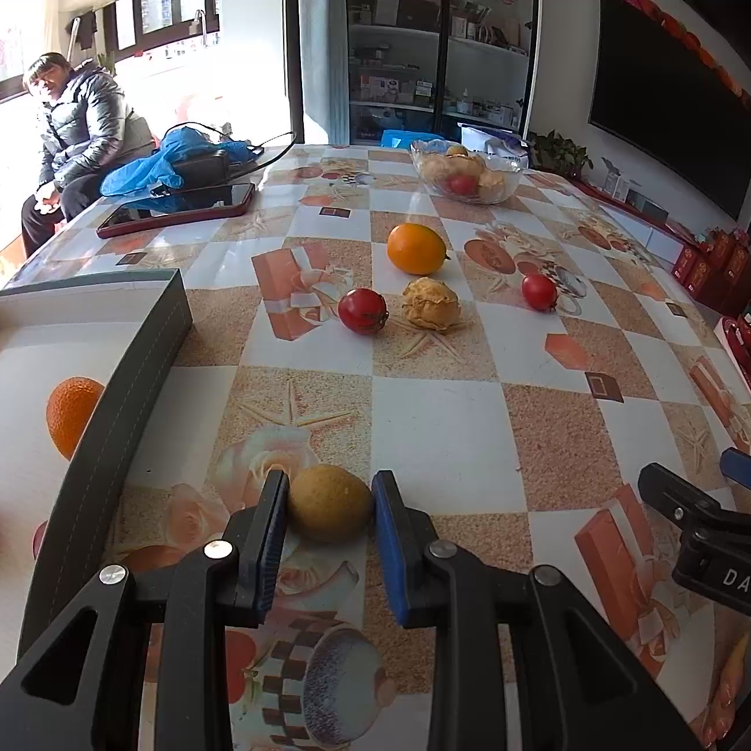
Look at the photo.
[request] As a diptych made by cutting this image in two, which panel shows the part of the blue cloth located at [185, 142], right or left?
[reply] left
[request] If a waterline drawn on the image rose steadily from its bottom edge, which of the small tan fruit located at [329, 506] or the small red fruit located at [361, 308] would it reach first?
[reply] the small tan fruit
